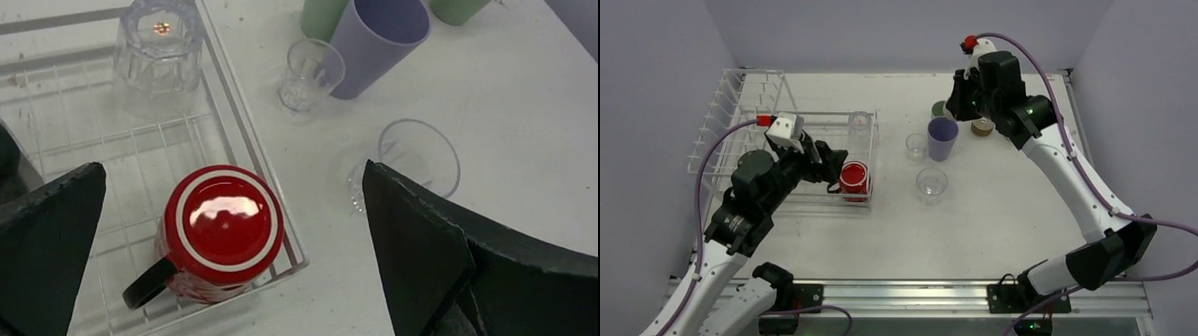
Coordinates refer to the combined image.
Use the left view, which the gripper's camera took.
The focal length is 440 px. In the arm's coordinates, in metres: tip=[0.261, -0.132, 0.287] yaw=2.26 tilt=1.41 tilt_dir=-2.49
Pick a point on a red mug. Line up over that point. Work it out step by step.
Red mug: at (222, 223)
Spot straight below the gripper: (173, 316)
Error right in the image ≈ 0.020 m
Error up in the image ≈ 0.039 m
Image right, in the arm's axes = (cos(yaw), sin(yaw)) = (cos(2.26), sin(2.26)) = (-0.636, 0.772)
Image up, in the arm's axes = (-sin(yaw), cos(yaw)) = (-0.772, -0.636)
Move = error right × image right + error up × image up = 0.020 × (-0.636, 0.772) + 0.039 × (-0.772, -0.636) = (-0.043, -0.009) m
Target = tip + move = (0.261, -0.132) + (-0.043, -0.009) = (0.218, -0.141) m
Length of the move = √((-0.043)² + (-0.009)²) = 0.044 m
Lined up before the move (within 0.02 m)? 0.044 ≥ 0.02, so no
